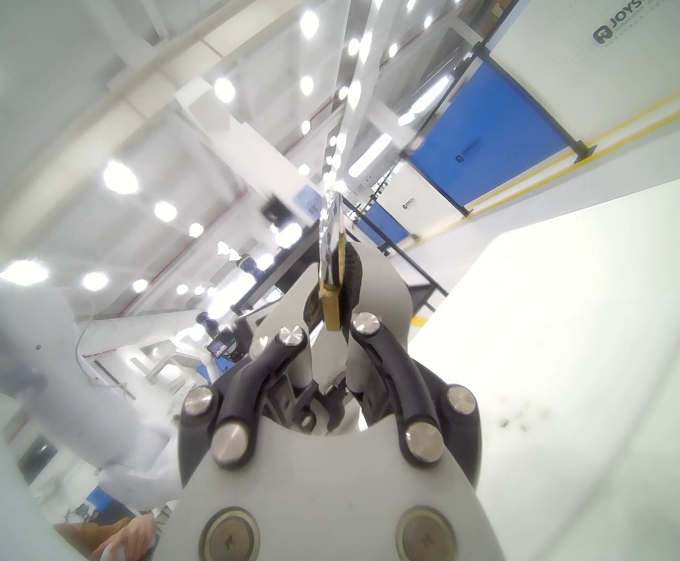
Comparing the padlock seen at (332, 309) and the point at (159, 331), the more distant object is the point at (159, 331).
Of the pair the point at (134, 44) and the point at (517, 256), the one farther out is the point at (134, 44).
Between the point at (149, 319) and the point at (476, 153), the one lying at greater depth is the point at (149, 319).
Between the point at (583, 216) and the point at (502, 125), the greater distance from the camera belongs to the point at (502, 125).
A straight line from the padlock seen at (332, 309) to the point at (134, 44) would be 3.71 metres long.
